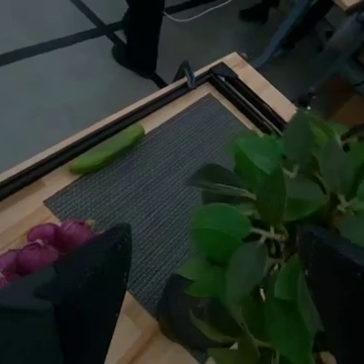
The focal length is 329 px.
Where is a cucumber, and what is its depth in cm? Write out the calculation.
Location: (108, 150)
Edges: (71, 172), (144, 130)
Size in the image = √((144 − 71)² + (172 − 130)²) = 84 px
Actual size ≈ 16.2 cm
Distance from the camera = focal length × actual size / size in the image = 329 × 16.2 / 84 = 63.5 cm
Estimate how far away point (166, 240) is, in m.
0.571
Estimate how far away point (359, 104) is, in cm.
229.4
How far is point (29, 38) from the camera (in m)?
1.853
